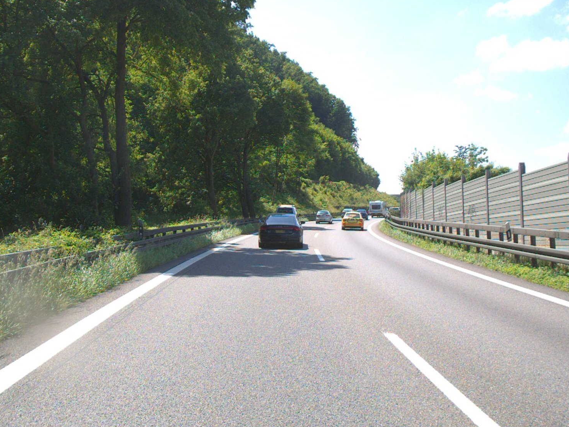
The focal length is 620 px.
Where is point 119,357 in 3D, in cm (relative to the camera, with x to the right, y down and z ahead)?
(-172, 143, 644)

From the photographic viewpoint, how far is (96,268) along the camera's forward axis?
12207 mm

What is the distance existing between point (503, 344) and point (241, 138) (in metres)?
49.6

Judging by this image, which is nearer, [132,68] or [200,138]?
[132,68]

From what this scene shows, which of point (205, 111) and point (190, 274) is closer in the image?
point (190, 274)

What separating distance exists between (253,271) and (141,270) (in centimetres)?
281

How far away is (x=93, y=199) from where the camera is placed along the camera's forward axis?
21521mm

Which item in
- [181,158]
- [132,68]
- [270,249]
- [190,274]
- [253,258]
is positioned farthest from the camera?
[181,158]

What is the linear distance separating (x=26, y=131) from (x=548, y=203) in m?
19.8

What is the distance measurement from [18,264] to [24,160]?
13952mm

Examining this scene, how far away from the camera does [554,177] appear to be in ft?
65.4

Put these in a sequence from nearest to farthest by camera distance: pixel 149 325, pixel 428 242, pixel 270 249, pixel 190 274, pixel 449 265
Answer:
pixel 149 325, pixel 190 274, pixel 449 265, pixel 270 249, pixel 428 242

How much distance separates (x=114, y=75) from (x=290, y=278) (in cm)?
1432

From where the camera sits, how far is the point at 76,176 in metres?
21.2

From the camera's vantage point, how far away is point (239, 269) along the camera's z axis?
639 inches

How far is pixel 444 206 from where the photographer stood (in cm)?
3489

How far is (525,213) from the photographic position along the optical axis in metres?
22.4

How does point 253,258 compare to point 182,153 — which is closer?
point 253,258

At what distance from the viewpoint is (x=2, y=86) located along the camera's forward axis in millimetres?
20400

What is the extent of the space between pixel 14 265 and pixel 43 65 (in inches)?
761

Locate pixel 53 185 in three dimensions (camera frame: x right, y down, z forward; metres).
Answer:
(-7.83, -0.89, 20.74)

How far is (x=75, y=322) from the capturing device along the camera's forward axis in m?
8.37

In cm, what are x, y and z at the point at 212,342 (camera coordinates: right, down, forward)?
(-85, 144, 728)
